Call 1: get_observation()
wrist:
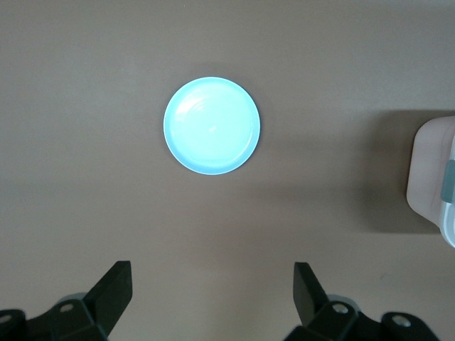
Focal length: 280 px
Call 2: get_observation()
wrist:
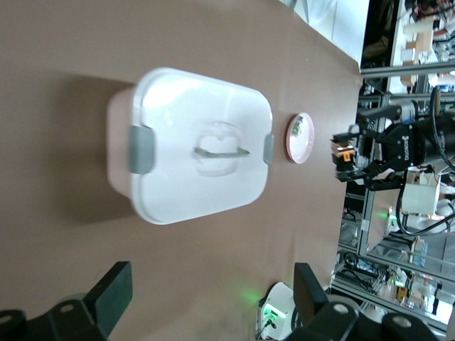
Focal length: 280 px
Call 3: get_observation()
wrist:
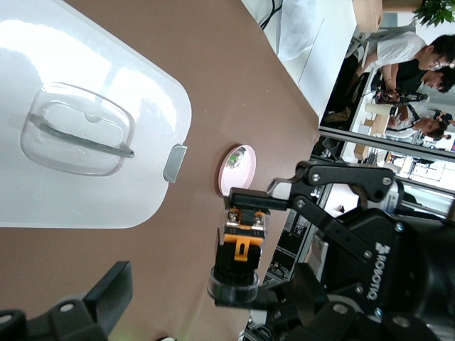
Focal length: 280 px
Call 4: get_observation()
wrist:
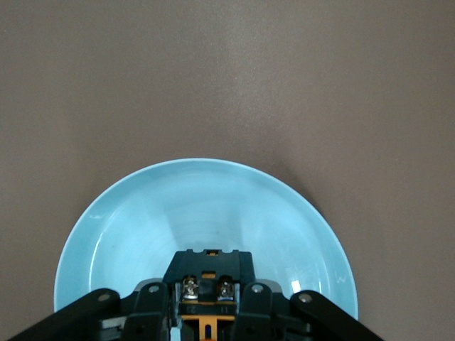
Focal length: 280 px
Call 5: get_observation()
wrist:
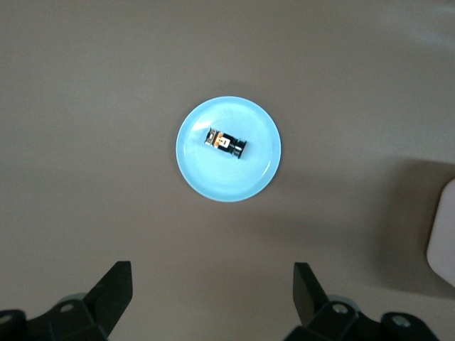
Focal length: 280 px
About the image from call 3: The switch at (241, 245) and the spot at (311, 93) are 109.9 centimetres apart.
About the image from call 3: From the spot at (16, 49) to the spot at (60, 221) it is 18.3 centimetres.
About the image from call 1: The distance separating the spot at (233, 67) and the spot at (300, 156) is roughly 21.9 centimetres.
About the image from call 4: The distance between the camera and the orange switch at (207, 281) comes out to 12.5 centimetres.
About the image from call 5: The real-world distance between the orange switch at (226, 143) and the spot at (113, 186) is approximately 23.0 centimetres.
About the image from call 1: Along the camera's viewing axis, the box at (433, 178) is 46.5 centimetres out.
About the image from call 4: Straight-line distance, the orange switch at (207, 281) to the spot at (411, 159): 14.6 centimetres.
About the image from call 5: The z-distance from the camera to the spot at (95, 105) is 50.0 centimetres.
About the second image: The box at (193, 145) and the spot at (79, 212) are 23.3 centimetres apart.
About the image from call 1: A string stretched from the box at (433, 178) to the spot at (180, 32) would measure 52.1 centimetres.
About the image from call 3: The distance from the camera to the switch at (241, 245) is 17.7 centimetres.
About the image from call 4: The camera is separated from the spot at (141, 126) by 18.3 centimetres.
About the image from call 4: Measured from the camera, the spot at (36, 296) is 19.3 centimetres away.
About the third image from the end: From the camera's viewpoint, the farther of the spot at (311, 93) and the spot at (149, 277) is the spot at (311, 93).
